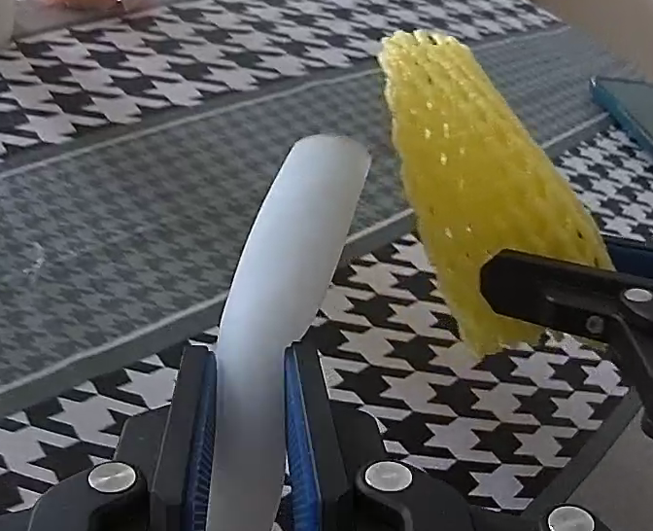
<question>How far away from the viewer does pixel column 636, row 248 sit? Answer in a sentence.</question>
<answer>From the lens, pixel column 636, row 248 is about 161 mm away.</answer>
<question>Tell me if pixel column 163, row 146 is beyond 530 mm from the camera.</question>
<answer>No.</answer>
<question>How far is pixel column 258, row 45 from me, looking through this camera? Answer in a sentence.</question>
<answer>Looking through the camera, pixel column 258, row 45 is about 348 mm away.</answer>
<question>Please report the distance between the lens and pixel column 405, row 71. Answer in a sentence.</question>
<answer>From where the picture was taken, pixel column 405, row 71 is about 183 mm away.</answer>
